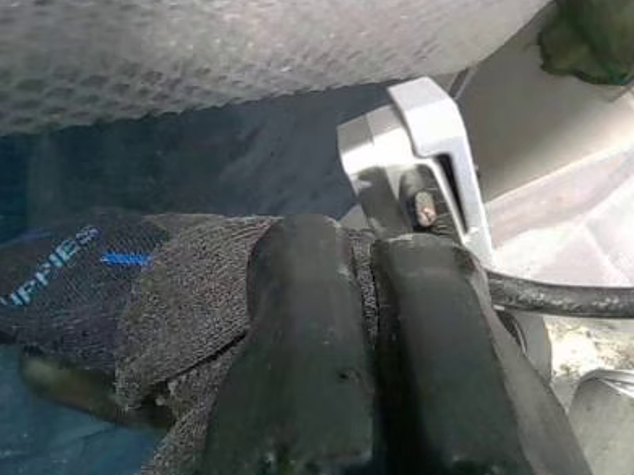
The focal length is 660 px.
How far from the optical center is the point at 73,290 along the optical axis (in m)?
0.16

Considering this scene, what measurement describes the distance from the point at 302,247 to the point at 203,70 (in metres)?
0.17

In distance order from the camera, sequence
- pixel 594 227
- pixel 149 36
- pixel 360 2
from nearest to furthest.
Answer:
pixel 149 36 → pixel 360 2 → pixel 594 227

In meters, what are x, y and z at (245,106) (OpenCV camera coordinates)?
(-0.030, -0.055, 0.272)

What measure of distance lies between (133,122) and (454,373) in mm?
202

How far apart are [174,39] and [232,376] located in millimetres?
161

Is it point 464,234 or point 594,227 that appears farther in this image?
point 594,227

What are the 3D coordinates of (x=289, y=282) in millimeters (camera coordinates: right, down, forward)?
(-3, 5, 76)

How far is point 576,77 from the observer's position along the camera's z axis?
1.881 ft

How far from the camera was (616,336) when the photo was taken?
18.8cm

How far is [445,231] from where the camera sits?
0.480 feet

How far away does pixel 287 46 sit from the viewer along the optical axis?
24.6cm

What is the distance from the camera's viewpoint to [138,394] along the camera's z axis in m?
0.12

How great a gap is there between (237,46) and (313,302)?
0.18 meters

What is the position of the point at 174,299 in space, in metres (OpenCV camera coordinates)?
(-0.026, 0.011, 0.121)

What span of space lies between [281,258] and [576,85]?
562 mm

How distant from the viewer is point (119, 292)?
0.474 feet

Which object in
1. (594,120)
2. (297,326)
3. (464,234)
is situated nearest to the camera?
(297,326)

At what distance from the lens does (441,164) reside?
149 mm

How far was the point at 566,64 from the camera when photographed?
1.885 feet

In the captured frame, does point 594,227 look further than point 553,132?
No

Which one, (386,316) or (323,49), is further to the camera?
(323,49)
